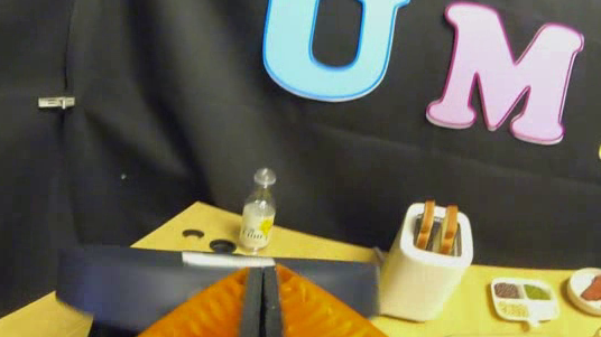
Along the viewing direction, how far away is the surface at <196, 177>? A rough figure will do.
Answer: 84 centimeters.
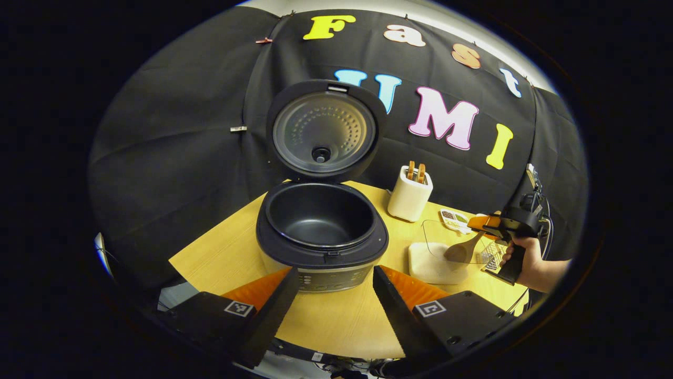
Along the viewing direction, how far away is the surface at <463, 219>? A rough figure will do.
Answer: 61 centimeters.
